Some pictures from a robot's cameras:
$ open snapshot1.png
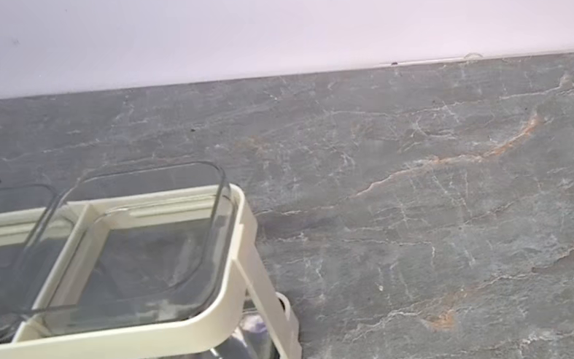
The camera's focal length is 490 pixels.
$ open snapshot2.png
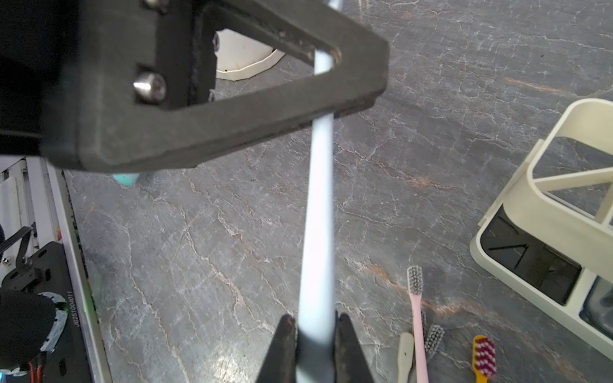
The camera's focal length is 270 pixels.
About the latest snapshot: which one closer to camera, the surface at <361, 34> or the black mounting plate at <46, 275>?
the surface at <361, 34>
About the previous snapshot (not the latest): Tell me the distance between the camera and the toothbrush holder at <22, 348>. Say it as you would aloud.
two hundred eighteen millimetres
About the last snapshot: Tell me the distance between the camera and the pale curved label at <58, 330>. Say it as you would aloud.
two hundred eighty-eight millimetres
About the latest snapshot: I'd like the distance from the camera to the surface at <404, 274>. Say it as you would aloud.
two hundred forty-six millimetres
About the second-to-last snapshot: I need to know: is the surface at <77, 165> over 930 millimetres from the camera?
nope
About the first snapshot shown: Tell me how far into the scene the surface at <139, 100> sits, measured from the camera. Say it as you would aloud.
five hundred eighty-nine millimetres
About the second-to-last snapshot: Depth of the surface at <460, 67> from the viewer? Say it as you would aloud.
five hundred two millimetres
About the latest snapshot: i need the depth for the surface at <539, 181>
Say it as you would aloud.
one hundred forty-seven millimetres
